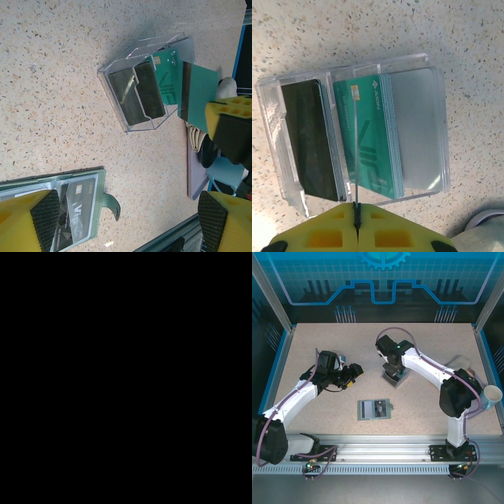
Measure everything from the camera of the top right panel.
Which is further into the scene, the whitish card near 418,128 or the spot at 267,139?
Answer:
spot at 267,139
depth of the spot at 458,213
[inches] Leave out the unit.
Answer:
10.7
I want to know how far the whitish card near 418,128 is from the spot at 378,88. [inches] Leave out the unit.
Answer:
1.6
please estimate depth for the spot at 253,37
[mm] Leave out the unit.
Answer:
171
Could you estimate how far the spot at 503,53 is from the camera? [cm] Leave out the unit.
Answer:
26.4
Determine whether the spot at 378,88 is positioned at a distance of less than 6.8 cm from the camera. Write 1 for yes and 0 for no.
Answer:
0
